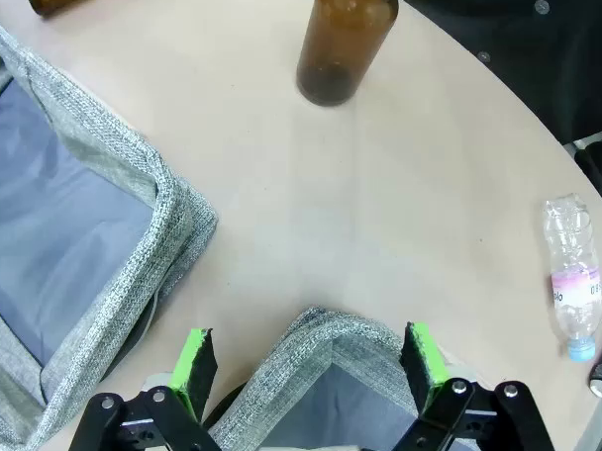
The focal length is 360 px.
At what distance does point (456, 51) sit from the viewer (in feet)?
1.09

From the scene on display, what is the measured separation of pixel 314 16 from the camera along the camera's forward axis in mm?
208

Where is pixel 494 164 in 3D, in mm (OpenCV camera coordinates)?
(191, -61, 312)

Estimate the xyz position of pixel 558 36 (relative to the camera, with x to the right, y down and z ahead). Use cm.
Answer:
(26.7, -19.9, 26.0)

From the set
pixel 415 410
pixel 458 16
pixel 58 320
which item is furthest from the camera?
pixel 458 16

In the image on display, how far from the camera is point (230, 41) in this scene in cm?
29.3

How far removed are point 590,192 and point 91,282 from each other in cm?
53.6

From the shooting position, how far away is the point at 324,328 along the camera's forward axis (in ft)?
0.58

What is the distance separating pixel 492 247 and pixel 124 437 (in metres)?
0.32

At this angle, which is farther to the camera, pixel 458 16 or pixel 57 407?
pixel 458 16

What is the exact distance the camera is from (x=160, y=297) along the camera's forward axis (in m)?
0.25

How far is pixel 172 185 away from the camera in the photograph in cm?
15.5

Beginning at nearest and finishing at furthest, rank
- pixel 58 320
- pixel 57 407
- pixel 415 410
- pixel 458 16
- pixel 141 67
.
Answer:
pixel 57 407
pixel 58 320
pixel 415 410
pixel 141 67
pixel 458 16

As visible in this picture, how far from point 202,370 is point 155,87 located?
251 millimetres

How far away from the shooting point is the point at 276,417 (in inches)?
9.18

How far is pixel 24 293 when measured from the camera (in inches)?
8.81

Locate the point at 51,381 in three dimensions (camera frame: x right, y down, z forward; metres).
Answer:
(-0.192, 0.119, 0.206)

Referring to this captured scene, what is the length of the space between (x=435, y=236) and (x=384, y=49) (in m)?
0.19

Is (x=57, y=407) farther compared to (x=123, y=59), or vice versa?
(x=123, y=59)

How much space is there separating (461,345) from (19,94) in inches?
18.54

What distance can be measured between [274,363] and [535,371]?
28.4 centimetres

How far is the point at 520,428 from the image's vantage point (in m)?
0.07

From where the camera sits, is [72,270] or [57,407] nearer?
[57,407]
